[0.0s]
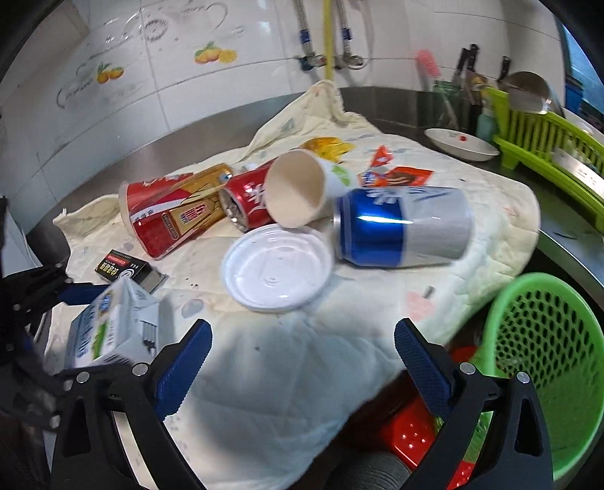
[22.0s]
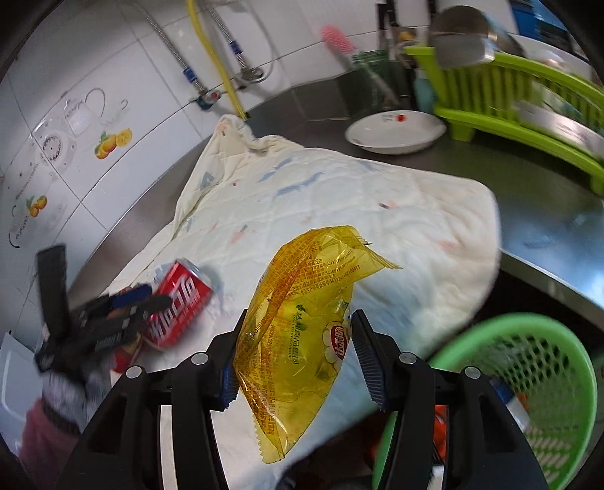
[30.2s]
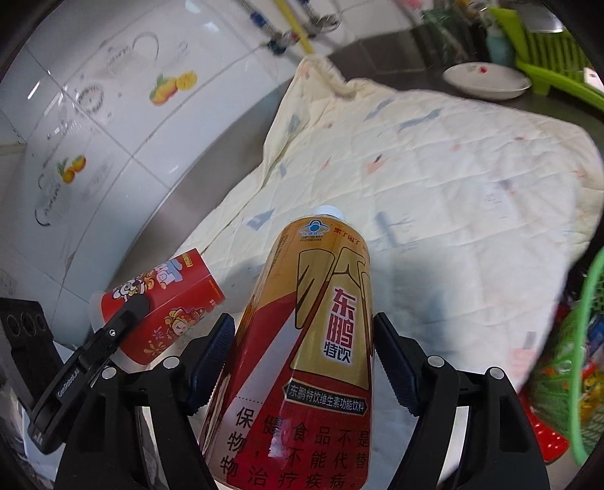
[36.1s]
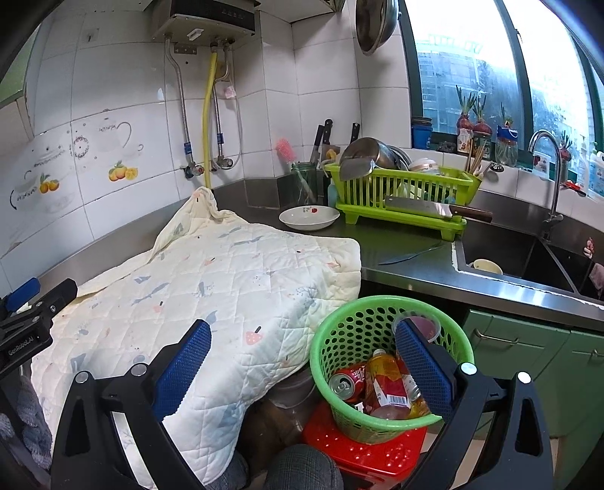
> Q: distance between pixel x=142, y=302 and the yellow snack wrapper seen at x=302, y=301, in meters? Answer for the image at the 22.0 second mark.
about 0.186m
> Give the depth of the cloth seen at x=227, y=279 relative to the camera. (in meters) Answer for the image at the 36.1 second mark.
about 0.461m
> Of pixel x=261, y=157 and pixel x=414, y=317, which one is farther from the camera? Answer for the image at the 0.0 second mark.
pixel x=261, y=157
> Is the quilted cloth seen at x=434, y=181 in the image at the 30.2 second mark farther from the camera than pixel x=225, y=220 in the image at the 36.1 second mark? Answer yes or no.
no
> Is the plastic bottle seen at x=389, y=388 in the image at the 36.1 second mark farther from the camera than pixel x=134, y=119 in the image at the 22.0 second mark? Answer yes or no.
no
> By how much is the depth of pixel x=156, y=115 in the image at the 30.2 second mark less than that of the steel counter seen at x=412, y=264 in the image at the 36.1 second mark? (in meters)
0.165m
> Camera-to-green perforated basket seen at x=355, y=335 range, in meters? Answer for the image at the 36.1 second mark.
about 0.450m
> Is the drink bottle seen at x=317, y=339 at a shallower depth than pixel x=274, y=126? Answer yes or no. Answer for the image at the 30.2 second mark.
yes
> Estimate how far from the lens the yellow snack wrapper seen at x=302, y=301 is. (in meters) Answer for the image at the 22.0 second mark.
about 0.095m
